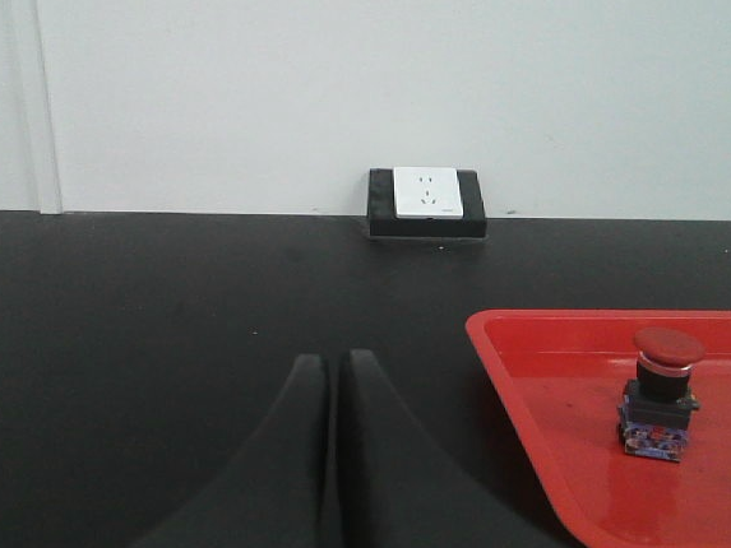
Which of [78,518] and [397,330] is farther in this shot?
[397,330]

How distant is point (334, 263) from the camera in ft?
2.340

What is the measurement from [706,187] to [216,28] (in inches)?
27.35

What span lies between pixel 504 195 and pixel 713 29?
0.328 metres

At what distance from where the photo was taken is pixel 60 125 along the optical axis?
2.646ft

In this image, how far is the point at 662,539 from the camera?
35.1 centimetres

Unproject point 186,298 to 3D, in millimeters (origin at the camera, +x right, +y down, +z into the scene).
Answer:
(-174, 24, 613)

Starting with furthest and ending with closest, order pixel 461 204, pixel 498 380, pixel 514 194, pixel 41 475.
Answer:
pixel 514 194 → pixel 461 204 → pixel 498 380 → pixel 41 475

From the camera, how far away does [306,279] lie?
0.667 meters

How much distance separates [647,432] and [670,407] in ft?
0.071

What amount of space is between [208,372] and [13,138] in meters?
0.532

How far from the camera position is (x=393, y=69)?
806 millimetres

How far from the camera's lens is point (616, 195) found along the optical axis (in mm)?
893

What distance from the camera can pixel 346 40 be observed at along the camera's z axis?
0.788m

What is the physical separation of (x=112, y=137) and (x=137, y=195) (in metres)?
0.084

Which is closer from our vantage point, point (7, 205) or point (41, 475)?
point (41, 475)

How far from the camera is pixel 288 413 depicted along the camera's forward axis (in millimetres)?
93

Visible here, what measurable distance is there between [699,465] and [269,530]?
1.359 ft

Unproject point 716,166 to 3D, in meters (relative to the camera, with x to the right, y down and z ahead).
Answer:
(0.479, -0.149, 0.885)

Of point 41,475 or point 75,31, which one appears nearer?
point 41,475

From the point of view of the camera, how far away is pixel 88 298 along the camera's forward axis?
605 millimetres

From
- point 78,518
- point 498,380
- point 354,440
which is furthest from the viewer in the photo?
point 498,380

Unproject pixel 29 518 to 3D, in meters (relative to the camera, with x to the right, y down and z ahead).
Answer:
(-0.184, 0.134, 0.349)
